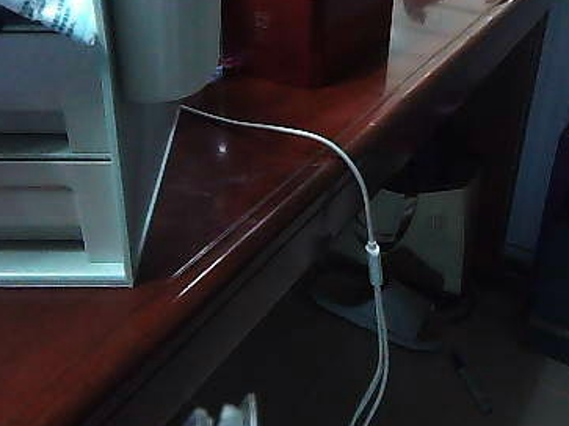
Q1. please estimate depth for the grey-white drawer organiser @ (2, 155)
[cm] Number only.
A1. 32.5

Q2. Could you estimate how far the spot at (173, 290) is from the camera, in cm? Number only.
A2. 35.7

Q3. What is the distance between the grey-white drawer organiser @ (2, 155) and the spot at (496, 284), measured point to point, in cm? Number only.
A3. 137.7

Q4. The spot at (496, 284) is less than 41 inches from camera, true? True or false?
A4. False.

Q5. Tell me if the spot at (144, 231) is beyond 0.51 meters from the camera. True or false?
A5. False.

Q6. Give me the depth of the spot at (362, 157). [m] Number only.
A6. 0.493

